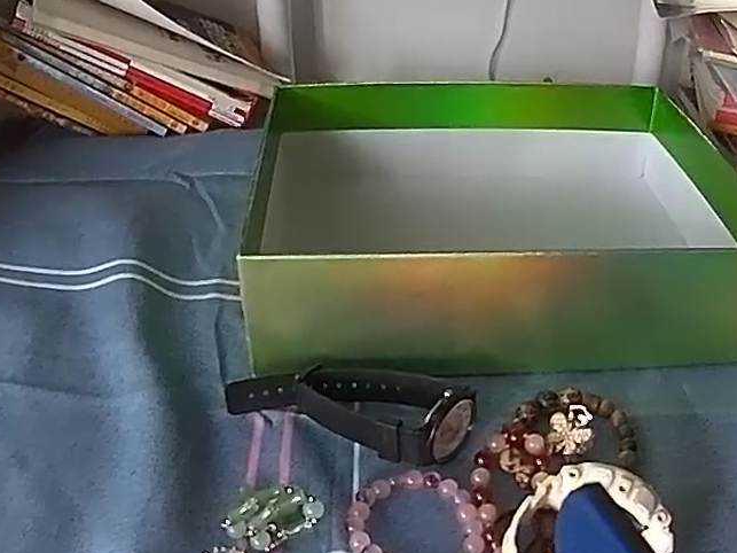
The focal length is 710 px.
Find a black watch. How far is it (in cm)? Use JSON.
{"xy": [319, 394], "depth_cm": 32.2}
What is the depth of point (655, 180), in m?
0.440
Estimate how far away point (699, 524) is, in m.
0.243
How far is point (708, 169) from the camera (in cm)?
35.9
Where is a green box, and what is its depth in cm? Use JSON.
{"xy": [484, 228], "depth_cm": 42.8}
